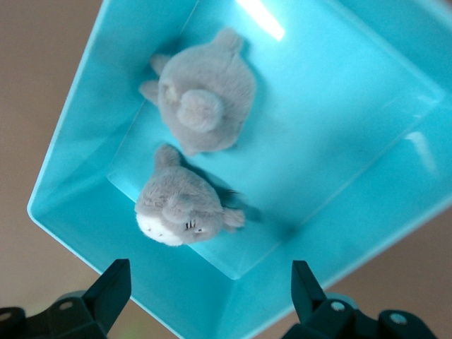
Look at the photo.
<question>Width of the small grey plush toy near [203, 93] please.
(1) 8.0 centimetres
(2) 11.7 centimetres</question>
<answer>1</answer>
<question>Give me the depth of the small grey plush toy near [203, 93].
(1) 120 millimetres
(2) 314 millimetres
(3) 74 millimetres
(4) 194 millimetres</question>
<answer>4</answer>
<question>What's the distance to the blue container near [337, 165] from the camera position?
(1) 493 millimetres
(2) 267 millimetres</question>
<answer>2</answer>
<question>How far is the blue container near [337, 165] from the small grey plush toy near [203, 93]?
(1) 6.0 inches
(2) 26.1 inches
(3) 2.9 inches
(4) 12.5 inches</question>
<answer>1</answer>
